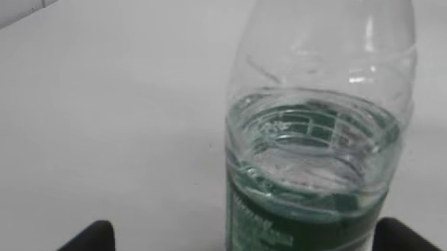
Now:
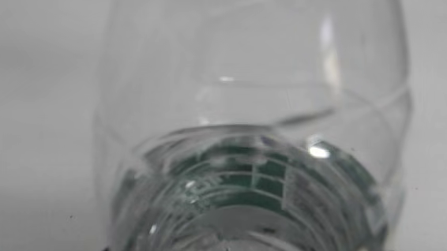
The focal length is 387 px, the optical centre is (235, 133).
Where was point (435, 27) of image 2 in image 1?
out of view
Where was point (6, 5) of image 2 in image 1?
out of view
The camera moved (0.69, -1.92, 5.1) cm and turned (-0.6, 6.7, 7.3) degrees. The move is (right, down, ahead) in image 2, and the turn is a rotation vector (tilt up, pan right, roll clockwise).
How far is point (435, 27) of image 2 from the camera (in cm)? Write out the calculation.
Same point in image 1: out of view, so can't triangulate
Depth ≈ 36.4 cm
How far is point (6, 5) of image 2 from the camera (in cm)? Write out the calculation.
Same point in image 1: out of view, so can't triangulate
Depth ≈ 42.4 cm
